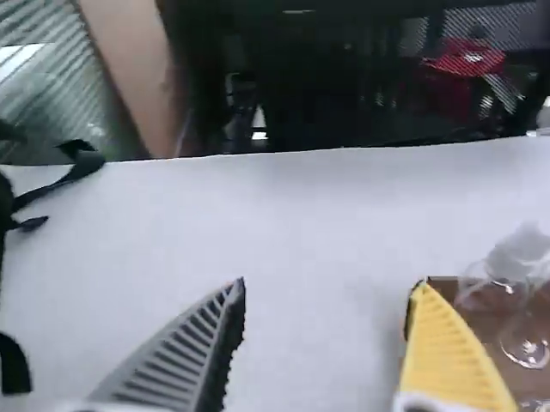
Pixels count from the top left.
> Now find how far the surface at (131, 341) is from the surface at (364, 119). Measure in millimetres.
About 453 millimetres, straight-line.
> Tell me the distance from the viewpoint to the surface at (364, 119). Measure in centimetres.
60.6 centimetres from the camera.
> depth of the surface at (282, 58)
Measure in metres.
It's 0.532 metres away.
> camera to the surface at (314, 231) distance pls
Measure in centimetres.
Estimated at 40.5 centimetres.
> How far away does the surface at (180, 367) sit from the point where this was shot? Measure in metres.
About 0.086 metres from the camera.
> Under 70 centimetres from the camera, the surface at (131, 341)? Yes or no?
yes
